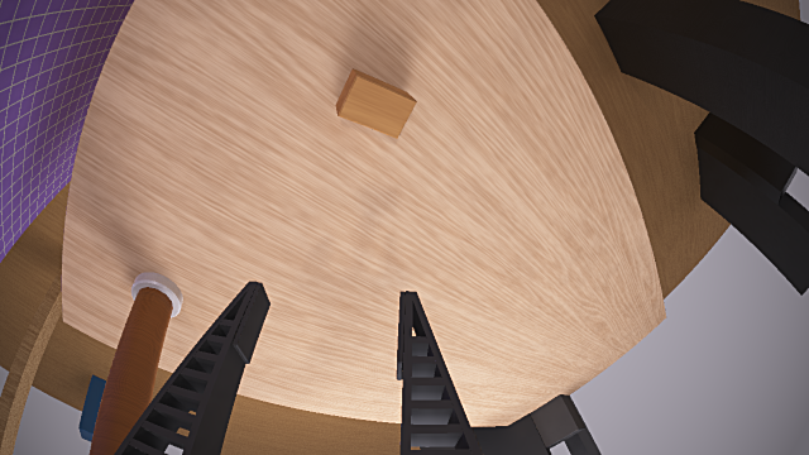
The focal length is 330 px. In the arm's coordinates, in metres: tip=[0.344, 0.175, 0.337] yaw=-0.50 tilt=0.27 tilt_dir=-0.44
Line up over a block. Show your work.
Block: at (374, 104)
Spot straight below the gripper: (319, 121)
Error right in the picture ≈ 0.055 m
Error up in the picture ≈ 0.027 m
Picture right, in the arm's axes = (cos(yaw), sin(yaw)) = (cos(-0.50), sin(-0.50)) = (0.878, -0.479)
Picture up, in the arm's axes = (-sin(yaw), cos(yaw)) = (0.479, 0.878)
Move = error right · picture right + error up · picture up = 0.055 · (0.878, -0.479) + 0.027 · (0.479, 0.878) = (0.061, -0.003) m
Goal = tip + move = (0.344, 0.175) + (0.061, -0.003) = (0.405, 0.172) m
Distance to move = √(0.061² + (-0.003)²) = 0.061 m
Already lined up (within 0.02 m)? 0.061 ≥ 0.02, so no
